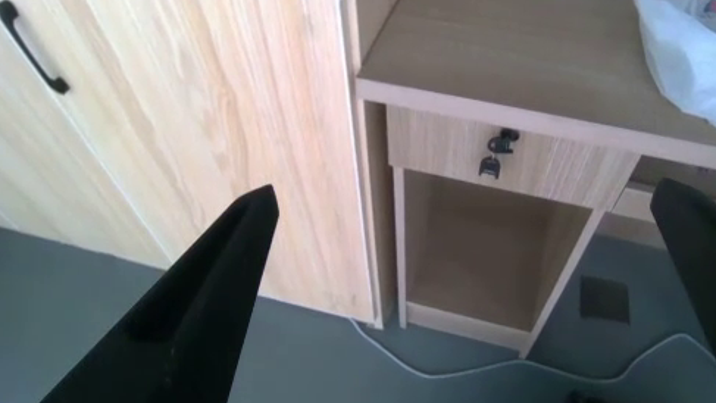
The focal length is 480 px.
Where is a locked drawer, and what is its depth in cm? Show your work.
Pixel: (562, 171)
Endpoints: (389, 135), (625, 183)
Size in pixels = √((625 − 389)² + (183 − 135)²) = 241 px
Real size ≈ 29.3 cm
Distance = focal length × real size ÷ size in pixels = 480 × 29.3 ÷ 241 = 58.4 cm
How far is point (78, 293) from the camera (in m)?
1.153
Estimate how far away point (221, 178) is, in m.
0.740
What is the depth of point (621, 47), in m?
0.583
